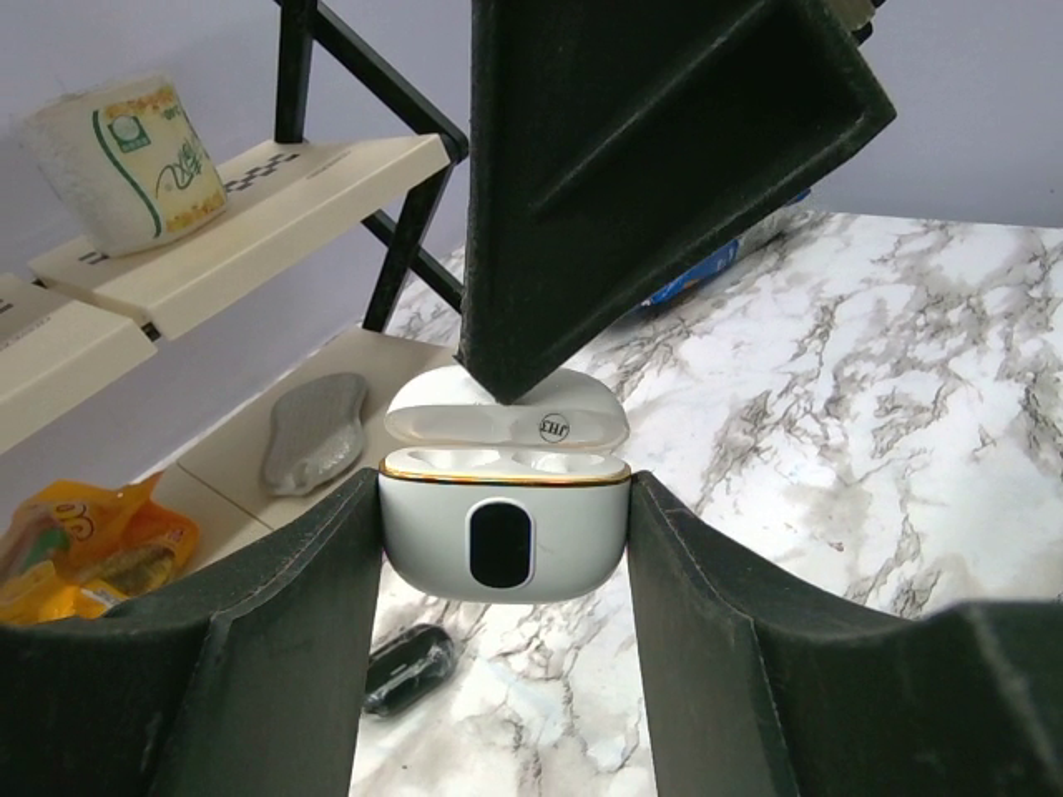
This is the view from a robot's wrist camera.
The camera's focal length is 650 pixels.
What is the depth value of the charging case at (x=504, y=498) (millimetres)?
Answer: 128 mm
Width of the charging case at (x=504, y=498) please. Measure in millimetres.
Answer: 51 mm
